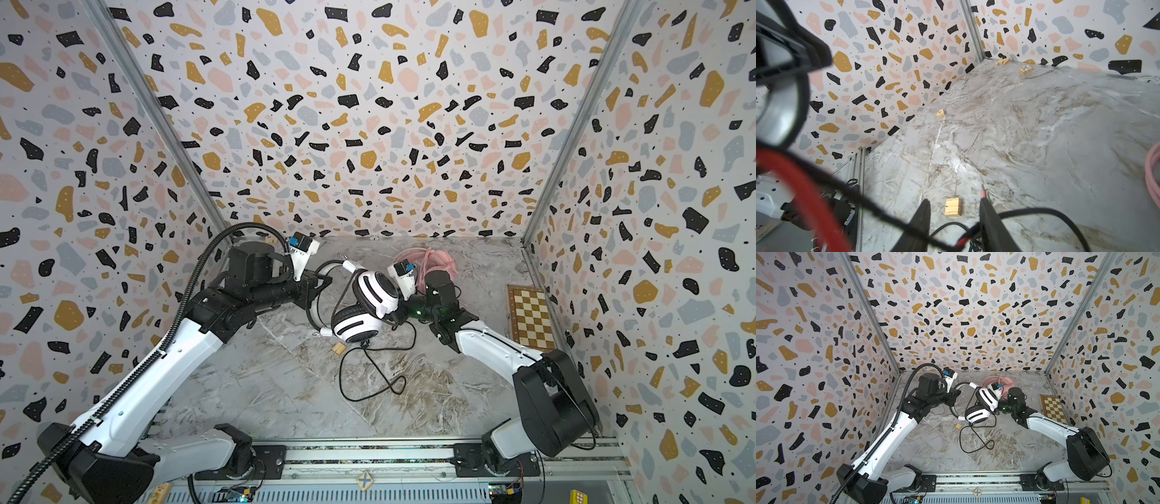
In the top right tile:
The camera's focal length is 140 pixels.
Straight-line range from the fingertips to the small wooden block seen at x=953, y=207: 9 in.
